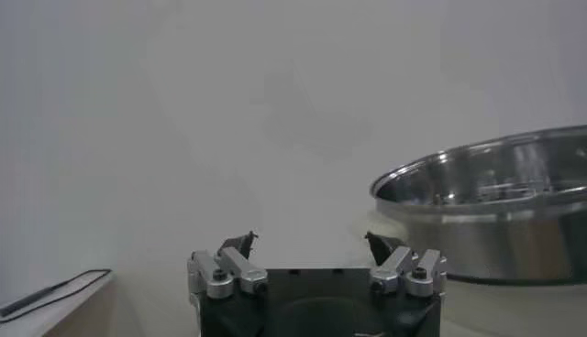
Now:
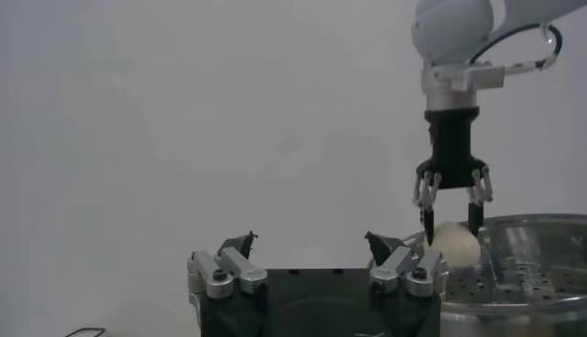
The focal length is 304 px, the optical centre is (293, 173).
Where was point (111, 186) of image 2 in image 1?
[97, 127]
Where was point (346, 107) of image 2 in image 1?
[343, 30]
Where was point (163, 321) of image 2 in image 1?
[168, 261]
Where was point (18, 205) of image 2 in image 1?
[1, 152]
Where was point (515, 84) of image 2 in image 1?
out of view
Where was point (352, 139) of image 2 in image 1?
[351, 66]
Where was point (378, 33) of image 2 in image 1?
out of view
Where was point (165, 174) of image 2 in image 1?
[154, 112]
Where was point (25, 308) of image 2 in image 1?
[28, 255]
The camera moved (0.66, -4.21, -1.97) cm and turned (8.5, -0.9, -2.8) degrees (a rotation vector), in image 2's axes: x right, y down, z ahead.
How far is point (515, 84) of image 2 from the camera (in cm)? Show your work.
Same point in image 1: out of view, so can't triangulate
Estimated depth: about 71.1 cm
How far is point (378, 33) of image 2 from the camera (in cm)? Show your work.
Same point in image 1: out of view, so can't triangulate
Estimated depth: about 61.2 cm
